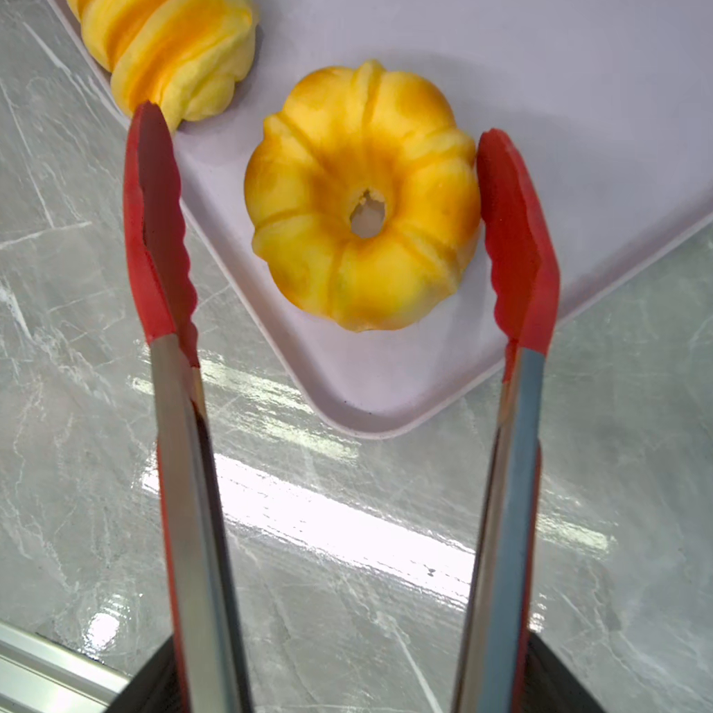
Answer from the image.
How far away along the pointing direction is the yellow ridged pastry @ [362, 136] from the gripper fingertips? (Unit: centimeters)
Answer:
11.1
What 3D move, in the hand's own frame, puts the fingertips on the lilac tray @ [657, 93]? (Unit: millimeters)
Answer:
right 113 / up 103 / forward 143
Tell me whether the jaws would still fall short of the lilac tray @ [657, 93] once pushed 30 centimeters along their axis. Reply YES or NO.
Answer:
NO
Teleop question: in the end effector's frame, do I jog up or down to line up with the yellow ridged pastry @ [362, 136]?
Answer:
up
